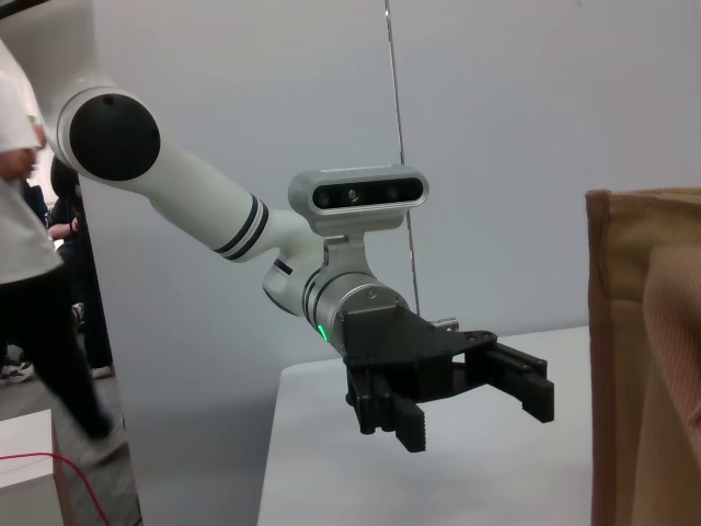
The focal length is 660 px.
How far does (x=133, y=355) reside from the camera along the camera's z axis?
2.797 ft

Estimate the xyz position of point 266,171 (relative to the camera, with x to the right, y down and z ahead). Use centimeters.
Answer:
(-11.5, -11.8, 83.8)

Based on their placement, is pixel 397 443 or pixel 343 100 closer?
pixel 397 443

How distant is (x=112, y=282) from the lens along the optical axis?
2.748ft

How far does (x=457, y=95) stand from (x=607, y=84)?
0.641ft

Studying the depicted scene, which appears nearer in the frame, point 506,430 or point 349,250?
point 349,250

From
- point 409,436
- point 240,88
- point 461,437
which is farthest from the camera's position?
point 240,88

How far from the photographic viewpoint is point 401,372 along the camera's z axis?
39.9 centimetres

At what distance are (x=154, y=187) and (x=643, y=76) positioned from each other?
65.9cm

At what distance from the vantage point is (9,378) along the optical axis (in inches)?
147.80

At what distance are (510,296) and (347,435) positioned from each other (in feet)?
1.178

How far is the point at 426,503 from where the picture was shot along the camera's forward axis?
500 millimetres

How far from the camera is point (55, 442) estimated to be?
1328 millimetres

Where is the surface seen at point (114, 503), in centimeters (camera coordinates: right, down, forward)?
(-73.6, 72.2, 202.5)

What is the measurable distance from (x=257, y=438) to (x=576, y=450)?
45.7cm

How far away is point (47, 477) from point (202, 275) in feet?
1.796

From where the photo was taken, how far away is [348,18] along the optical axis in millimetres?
815

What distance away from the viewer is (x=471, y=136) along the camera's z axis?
0.855m

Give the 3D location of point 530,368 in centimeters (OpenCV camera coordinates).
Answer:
(10.3, 6.2, 39.8)

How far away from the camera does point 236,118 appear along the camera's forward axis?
82.4 cm

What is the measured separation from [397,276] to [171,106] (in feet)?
1.163

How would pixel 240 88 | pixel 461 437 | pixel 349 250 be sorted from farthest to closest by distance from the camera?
pixel 240 88, pixel 461 437, pixel 349 250

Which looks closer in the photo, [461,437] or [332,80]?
[461,437]
